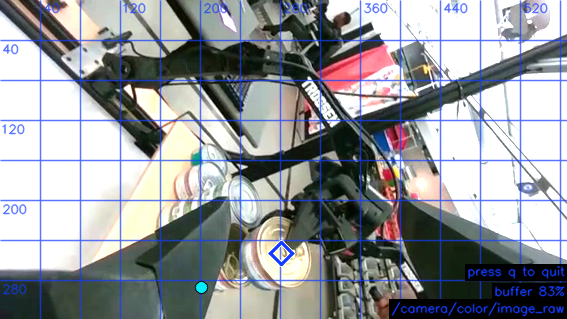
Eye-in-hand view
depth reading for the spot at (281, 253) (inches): 14.7
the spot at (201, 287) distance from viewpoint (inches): 3.2
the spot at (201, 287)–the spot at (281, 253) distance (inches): 12.0
